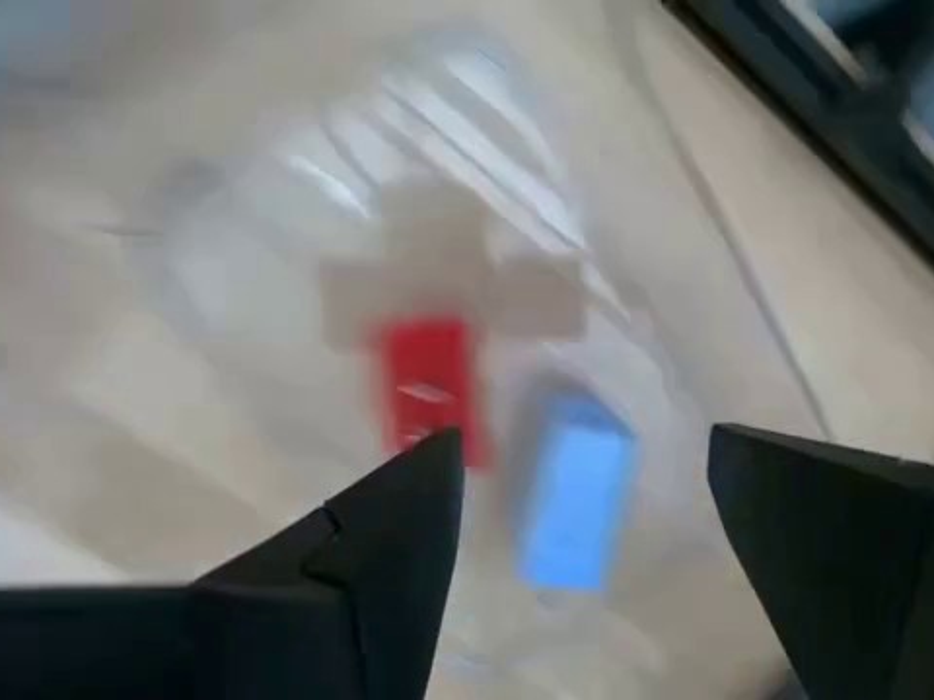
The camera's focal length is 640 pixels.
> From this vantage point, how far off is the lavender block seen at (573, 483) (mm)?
200 millimetres.
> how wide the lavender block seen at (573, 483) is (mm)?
31 millimetres.
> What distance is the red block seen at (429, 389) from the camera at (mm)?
183 millimetres.
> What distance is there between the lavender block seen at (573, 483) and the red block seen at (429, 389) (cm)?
5.5 centimetres.
